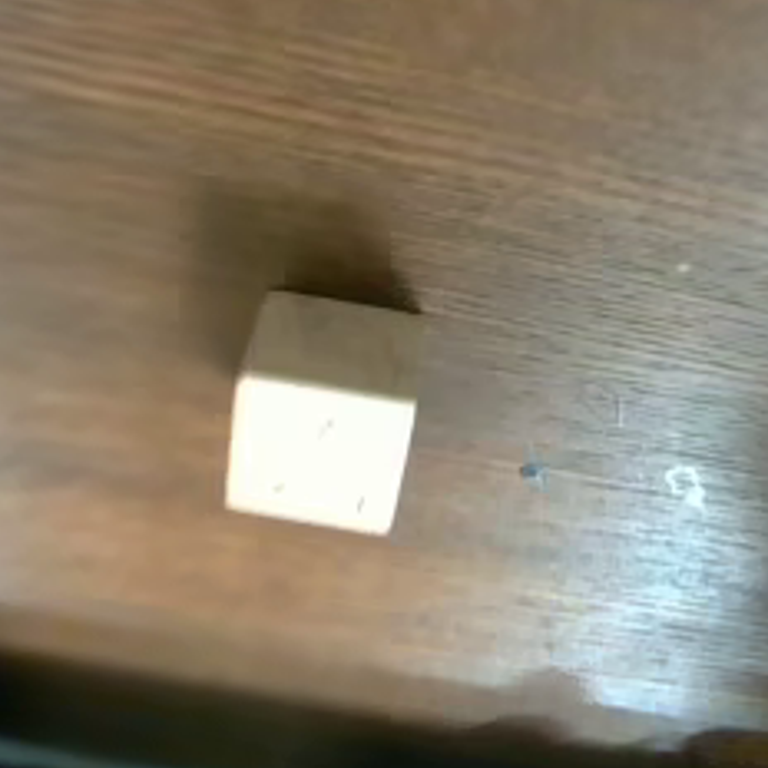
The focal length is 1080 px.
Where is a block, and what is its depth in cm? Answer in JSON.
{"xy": [329, 385], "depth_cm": 18.0}
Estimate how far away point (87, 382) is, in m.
0.218
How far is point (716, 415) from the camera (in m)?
0.210
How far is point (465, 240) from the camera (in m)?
0.195
